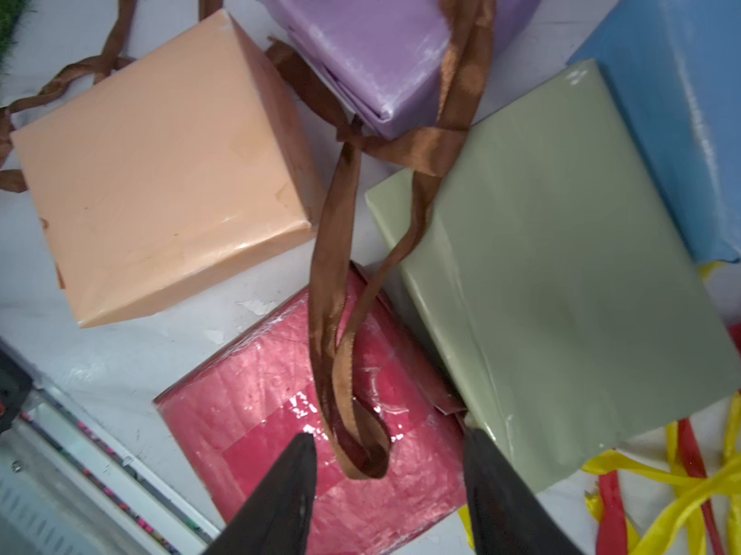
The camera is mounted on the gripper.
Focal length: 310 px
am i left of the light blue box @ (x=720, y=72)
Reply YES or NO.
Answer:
YES
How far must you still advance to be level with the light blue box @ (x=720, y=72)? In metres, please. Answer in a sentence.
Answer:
The light blue box @ (x=720, y=72) lies ahead of the gripper tips, along the gripper axis, by 0.095 metres.
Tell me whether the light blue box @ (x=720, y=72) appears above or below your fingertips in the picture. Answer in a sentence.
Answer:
In the picture, the light blue box @ (x=720, y=72) is above the fingertips.
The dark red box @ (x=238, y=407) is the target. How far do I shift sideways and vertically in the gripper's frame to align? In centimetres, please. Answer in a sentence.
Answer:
To line the gripper up with the dark red box @ (x=238, y=407) in its own frame, it should move 8.1 centimetres left and 5.0 centimetres down.
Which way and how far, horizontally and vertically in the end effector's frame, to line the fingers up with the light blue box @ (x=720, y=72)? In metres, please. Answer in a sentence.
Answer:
In gripper coordinates, pointing the fingers straight at the light blue box @ (x=720, y=72) calls for a shift of 0.144 metres right and 0.100 metres up.
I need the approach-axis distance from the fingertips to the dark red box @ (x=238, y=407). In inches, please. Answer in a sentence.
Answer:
In the gripper's forward direction, the gap from the tips to the dark red box @ (x=238, y=407) measures 2.3 inches.
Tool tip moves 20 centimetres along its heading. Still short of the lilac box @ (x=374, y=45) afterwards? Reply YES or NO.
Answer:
NO
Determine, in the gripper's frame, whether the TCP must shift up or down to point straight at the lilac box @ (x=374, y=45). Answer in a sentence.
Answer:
To aim directly at the lilac box @ (x=374, y=45), the end effector must shift, in its own frame, up.
